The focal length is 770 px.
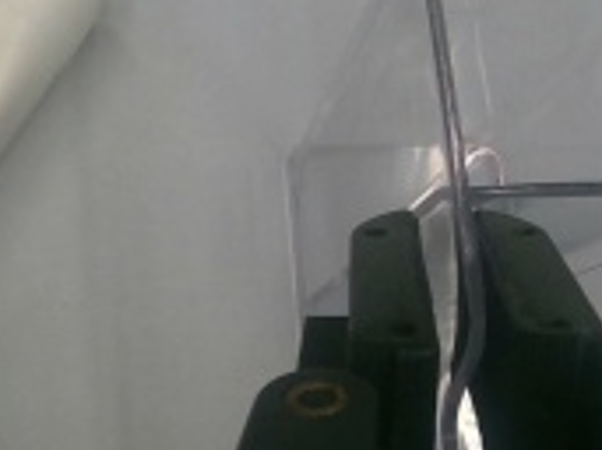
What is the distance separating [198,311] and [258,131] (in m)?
0.048

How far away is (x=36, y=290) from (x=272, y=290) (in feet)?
0.175

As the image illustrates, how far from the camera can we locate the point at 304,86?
20.3 cm

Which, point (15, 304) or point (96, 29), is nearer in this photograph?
point (15, 304)

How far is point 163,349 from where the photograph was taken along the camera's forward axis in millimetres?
178

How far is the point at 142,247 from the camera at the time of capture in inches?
7.19

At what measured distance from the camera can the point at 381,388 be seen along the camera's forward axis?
0.074 meters

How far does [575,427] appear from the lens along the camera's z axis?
72 mm

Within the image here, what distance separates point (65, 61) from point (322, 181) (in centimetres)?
6.4

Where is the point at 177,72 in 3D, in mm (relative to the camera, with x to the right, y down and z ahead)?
(-31, -39, 196)

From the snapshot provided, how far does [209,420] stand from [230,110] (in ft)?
0.250

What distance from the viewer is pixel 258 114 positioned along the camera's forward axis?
19.8 cm

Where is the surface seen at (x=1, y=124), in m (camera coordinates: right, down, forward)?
(-0.062, -0.021, 0.166)

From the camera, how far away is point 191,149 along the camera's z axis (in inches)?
7.53

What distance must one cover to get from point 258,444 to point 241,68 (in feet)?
0.488

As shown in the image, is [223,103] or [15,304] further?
[223,103]

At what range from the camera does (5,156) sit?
180mm

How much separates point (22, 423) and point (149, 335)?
3.2 cm

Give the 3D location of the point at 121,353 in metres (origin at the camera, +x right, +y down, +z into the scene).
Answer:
(-0.040, 0.029, 0.176)

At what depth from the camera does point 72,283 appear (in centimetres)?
17.7
